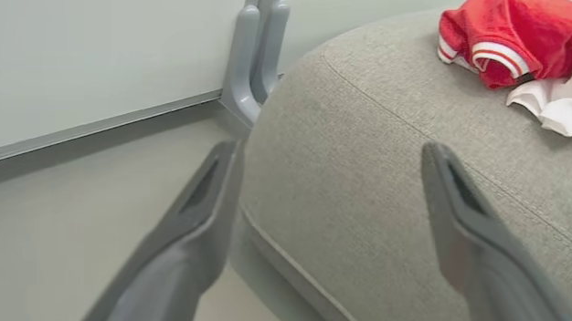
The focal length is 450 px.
From where this photo was taken, how far away is the garment located at (555, 55)? No need to be exact. Say it as you would aloud.
Thirty-nine centimetres.
between the seat located at (379, 243) and the point at (263, 212) which is further from camera
The point at (263, 212).
Could you estimate how far the point at (347, 269) is from the camera? No need to be exact. Say it as you would aloud.
Forty-five centimetres.
